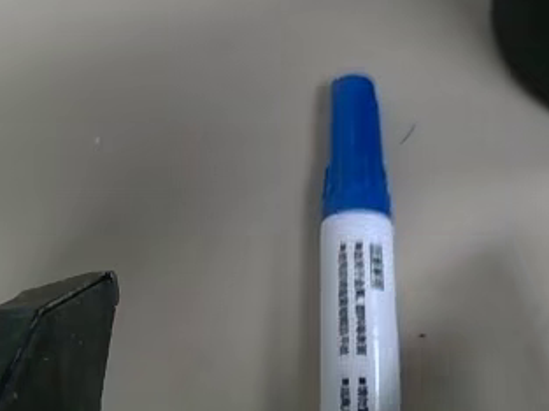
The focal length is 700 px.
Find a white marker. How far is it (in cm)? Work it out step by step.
Pixel: (355, 367)
Edges: (320, 348), (399, 348)
Span in the image = 399 - 320 = 79 px
True span ≈ 1.2 cm
Depth = focal length · true span / span in the image = 700 · 1.2 / 79 = 10.6 cm
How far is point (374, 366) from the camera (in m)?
0.104
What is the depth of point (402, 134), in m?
0.138
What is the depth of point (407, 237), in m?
0.127
